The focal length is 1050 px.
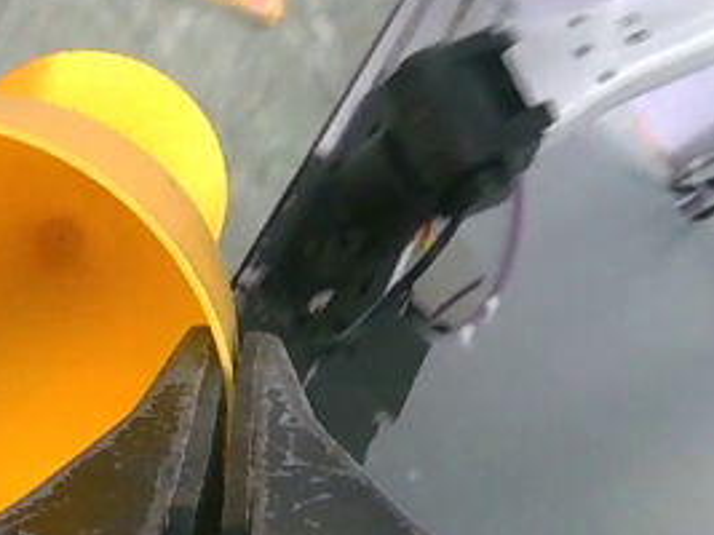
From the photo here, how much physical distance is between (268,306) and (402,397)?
0.098 metres

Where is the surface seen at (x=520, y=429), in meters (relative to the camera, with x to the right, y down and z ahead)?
(0.100, 0.100, 0.665)

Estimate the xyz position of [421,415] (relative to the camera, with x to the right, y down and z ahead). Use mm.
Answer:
(36, 86, 620)

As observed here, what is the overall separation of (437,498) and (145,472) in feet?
1.725

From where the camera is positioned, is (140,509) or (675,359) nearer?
(140,509)

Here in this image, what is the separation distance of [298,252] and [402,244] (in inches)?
2.75

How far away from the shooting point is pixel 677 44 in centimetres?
54.8

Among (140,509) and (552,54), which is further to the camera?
(552,54)

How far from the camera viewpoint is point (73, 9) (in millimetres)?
598

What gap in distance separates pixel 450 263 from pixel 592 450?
153 millimetres

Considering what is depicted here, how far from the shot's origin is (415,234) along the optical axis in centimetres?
63.4

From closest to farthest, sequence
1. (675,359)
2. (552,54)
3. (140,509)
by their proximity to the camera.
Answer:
(140,509), (552,54), (675,359)

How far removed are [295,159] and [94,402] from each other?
0.475 meters

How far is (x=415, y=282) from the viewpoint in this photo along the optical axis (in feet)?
1.982

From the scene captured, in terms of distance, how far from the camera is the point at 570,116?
54.5cm

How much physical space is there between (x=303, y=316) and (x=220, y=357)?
1.510ft

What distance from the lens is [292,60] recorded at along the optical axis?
68.9 cm

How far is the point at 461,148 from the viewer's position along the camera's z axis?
1.759ft

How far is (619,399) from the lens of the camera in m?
0.735

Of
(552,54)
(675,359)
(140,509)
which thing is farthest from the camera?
(675,359)

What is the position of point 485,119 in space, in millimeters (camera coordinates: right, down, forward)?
(65, -76, 539)

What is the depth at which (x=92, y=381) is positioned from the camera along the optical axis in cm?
18.6
